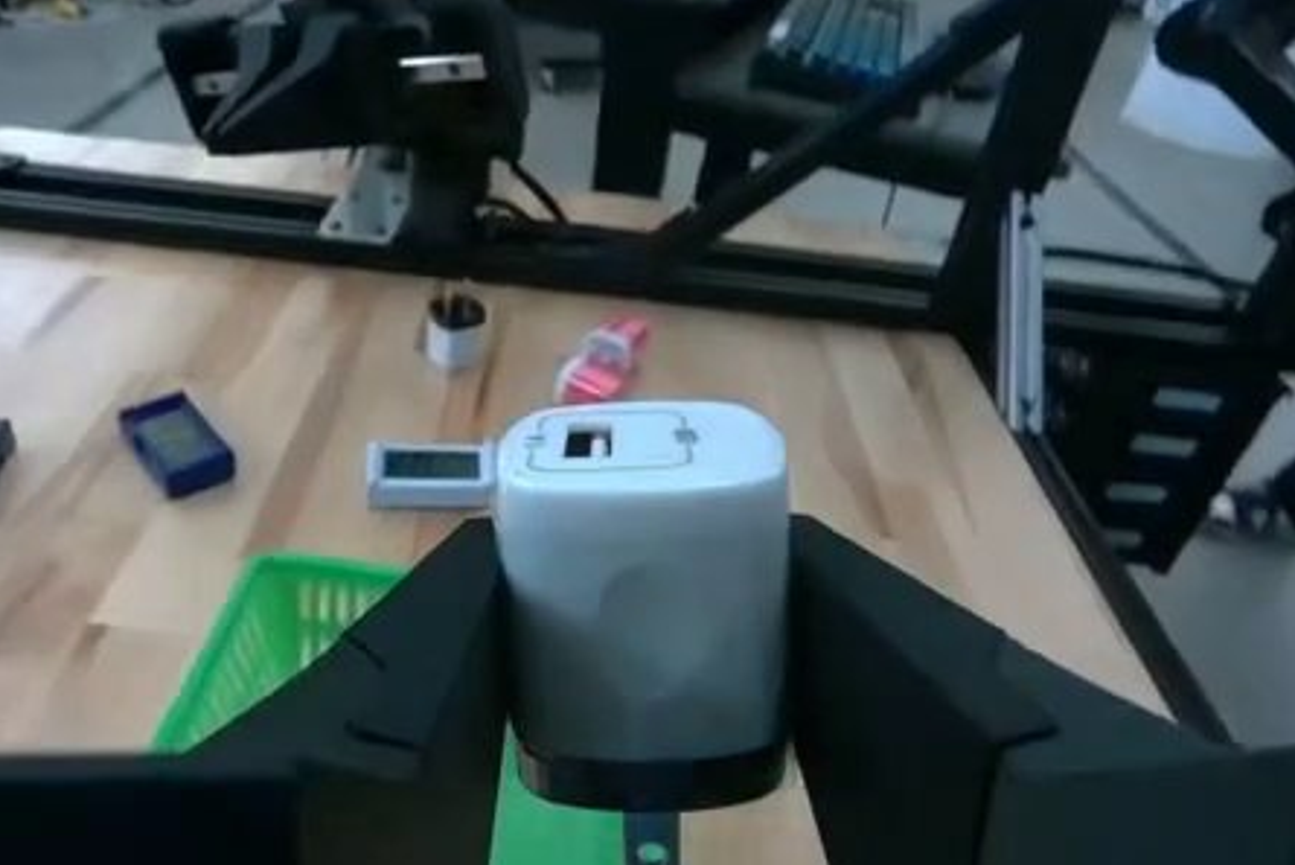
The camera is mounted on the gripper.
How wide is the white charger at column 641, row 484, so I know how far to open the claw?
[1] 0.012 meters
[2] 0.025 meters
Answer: [2] 0.025 meters
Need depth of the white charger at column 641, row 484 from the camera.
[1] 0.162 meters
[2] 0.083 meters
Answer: [2] 0.083 meters
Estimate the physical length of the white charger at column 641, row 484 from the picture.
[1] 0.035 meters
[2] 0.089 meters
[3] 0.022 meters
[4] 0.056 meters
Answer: [1] 0.035 meters
